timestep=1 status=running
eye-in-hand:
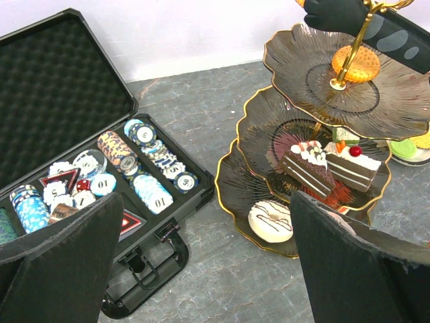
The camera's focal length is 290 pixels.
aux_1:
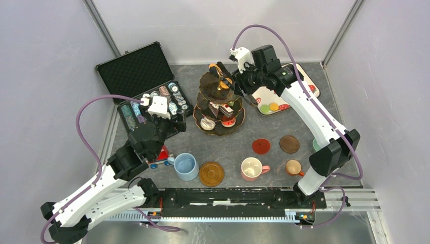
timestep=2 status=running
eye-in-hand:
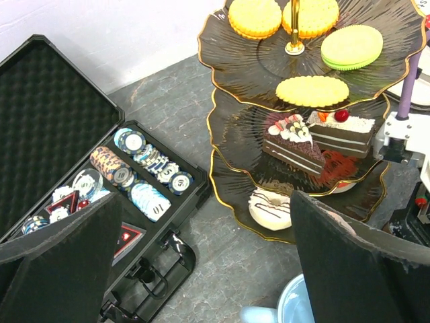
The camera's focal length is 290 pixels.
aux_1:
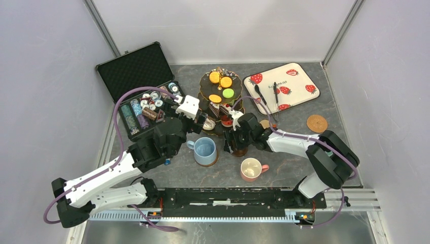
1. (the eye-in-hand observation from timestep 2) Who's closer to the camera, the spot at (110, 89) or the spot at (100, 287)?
the spot at (100, 287)
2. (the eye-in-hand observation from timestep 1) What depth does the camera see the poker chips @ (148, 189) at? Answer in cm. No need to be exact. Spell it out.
forty-five centimetres
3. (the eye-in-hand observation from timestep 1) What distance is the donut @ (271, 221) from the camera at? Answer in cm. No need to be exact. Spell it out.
forty-two centimetres
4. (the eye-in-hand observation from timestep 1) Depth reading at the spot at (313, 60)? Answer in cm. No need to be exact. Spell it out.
thirty-one centimetres
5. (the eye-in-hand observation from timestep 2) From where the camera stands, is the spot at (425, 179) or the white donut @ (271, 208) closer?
the spot at (425, 179)
